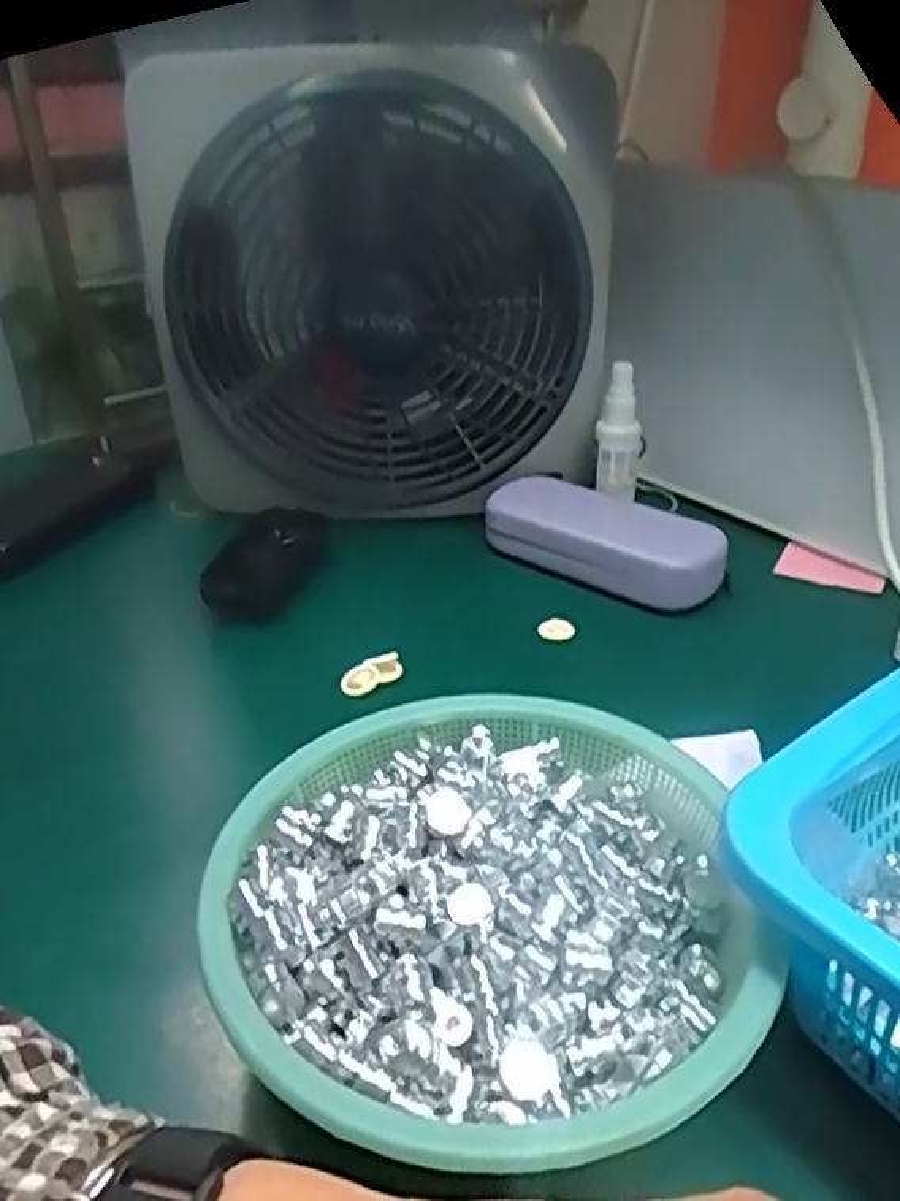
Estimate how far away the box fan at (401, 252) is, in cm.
59.5
